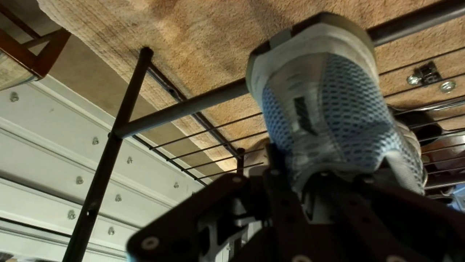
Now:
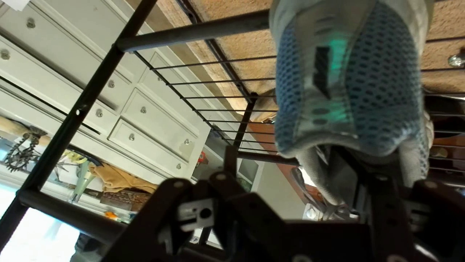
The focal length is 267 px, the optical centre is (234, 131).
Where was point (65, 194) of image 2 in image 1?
out of view
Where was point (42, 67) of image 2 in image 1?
[1, 182]
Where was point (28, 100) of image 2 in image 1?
out of view
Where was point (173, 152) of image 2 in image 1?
hidden
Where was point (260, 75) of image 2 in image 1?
[246, 132]
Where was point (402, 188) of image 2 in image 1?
on the gripper
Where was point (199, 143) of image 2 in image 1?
hidden
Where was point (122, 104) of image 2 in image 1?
hidden
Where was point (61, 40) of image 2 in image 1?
[19, 149]
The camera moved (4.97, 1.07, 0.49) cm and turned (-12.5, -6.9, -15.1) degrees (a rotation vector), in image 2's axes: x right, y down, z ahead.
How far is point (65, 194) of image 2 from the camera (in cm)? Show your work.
Match in image 1: out of view, so can't triangulate
Estimated depth ≈ 164.3 cm
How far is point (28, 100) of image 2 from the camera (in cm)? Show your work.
Match in image 1: out of view, so can't triangulate
Estimated depth ≈ 122.3 cm
